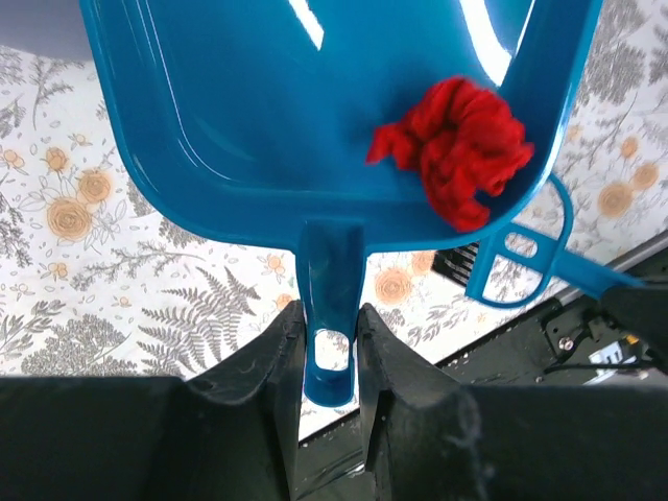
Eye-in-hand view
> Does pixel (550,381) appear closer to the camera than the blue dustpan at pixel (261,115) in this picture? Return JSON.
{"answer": false}
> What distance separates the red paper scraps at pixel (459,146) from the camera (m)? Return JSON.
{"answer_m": 0.106}
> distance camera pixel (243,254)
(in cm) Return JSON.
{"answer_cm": 41.0}
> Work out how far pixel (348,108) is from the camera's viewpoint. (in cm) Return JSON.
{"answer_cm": 11.7}
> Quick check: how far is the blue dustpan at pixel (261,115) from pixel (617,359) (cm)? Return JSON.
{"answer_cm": 54.8}
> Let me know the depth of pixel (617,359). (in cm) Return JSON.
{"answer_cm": 49.1}
